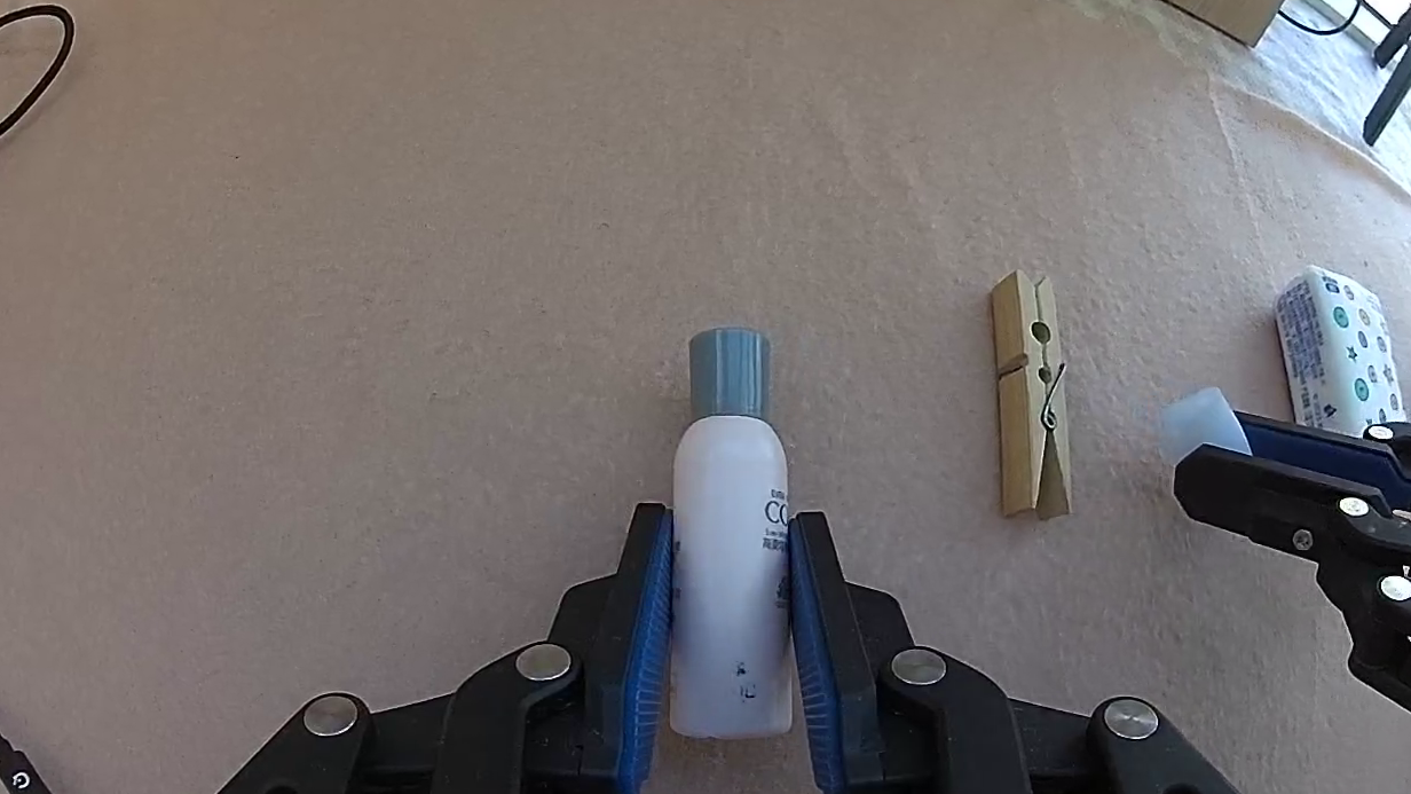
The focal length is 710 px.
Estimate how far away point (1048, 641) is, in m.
0.138
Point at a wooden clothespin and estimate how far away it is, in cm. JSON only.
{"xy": [1033, 409], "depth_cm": 14.8}
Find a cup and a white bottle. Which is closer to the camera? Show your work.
Cup: pixel (1200, 422), depth ≈ 14.5 cm
White bottle: pixel (728, 571), depth ≈ 10.8 cm
Comparison: 10.8 < 14.5
Answer: white bottle
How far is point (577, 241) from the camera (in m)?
0.157
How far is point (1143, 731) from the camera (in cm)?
6.1
